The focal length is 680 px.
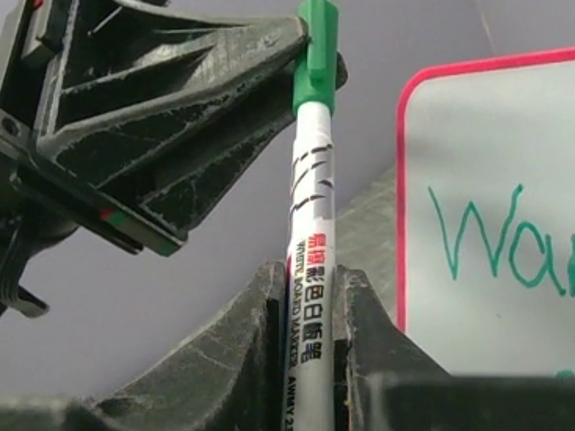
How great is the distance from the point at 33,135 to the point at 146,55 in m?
0.05

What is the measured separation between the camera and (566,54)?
289mm

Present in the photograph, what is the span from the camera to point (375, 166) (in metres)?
0.92

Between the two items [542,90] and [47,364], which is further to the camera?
[47,364]

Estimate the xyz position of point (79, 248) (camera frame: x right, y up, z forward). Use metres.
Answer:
(-0.226, -0.036, 0.766)

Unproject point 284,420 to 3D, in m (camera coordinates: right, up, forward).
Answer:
(0.000, -0.033, 0.111)

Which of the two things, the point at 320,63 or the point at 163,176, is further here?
the point at 163,176

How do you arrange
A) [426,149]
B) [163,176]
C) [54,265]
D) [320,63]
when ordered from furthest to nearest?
[54,265] > [426,149] > [163,176] > [320,63]

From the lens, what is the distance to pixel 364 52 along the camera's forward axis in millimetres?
873

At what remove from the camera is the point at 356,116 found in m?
0.89

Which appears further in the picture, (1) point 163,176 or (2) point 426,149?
(2) point 426,149

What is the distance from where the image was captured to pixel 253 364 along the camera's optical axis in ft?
0.32

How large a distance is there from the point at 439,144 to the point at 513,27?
63.6cm

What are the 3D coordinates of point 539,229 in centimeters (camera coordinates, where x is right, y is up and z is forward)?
(11.6, -0.6, 30.3)

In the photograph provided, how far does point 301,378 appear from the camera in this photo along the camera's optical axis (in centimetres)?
11.5

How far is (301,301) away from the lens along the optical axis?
0.425 ft

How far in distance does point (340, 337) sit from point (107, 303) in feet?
2.32

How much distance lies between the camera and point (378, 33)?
0.88 m

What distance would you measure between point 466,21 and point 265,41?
2.706 ft

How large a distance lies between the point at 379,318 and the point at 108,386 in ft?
2.48

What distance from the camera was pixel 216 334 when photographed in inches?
4.24

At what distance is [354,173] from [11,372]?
470 mm

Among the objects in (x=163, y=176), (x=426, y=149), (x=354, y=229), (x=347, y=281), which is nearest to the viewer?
(x=347, y=281)
